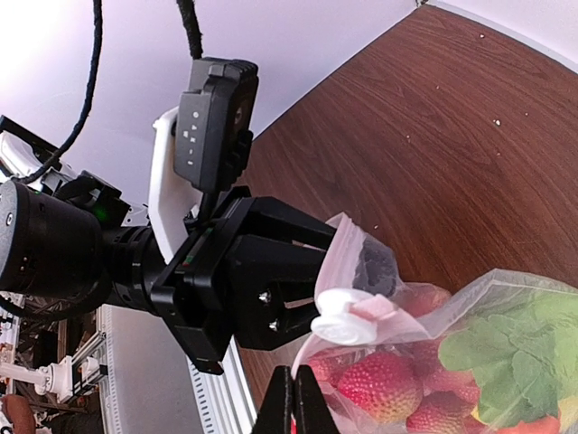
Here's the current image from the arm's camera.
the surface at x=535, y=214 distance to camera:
11.2 inches
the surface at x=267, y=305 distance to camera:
5.6 inches
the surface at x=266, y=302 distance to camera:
5.6 inches
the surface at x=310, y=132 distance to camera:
22.4 inches
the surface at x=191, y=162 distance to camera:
4.7 inches
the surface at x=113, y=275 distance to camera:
6.3 inches
